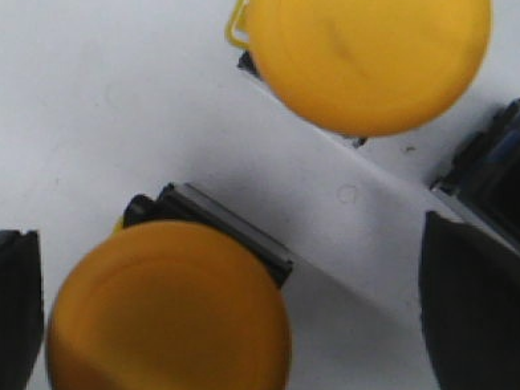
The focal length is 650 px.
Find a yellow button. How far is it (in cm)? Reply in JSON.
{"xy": [170, 328], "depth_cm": 10.1}
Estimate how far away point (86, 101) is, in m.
0.181
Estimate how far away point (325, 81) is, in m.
0.103
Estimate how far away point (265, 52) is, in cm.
10.5
